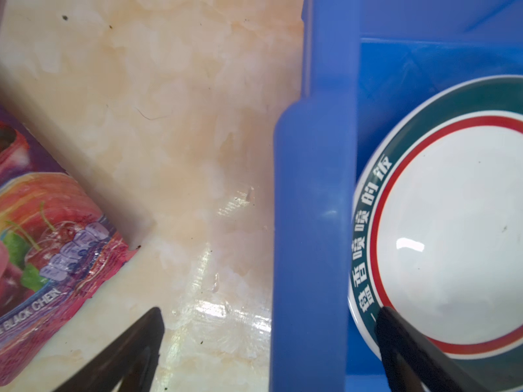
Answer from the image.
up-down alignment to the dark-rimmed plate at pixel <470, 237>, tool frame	Up by 0.3 cm.
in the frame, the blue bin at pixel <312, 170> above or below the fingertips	Above.
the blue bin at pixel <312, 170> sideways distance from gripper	Right by 1.1 cm.
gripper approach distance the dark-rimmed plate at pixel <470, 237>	4.7 cm.
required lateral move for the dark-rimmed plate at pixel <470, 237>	Right.
